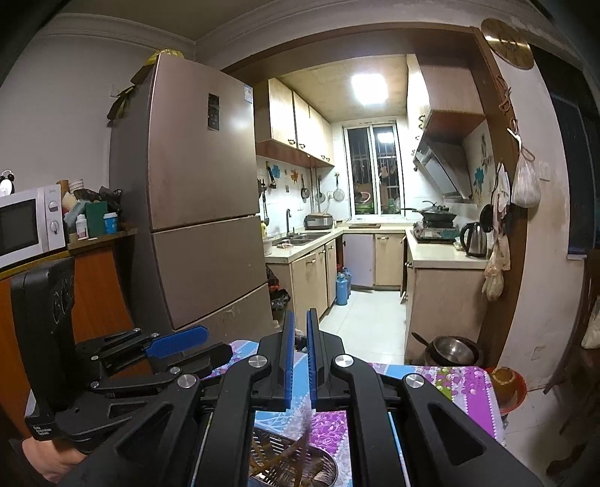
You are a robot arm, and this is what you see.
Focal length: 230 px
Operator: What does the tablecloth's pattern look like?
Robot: It has colorful blue, purple and white areas with a floral print.
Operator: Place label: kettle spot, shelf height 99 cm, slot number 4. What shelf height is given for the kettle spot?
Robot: 99 cm
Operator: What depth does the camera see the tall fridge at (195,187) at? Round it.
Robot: 0.75 m
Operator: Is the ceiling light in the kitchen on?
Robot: Yes, it's on.
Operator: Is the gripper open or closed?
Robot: Nearly closed, with a small gap.
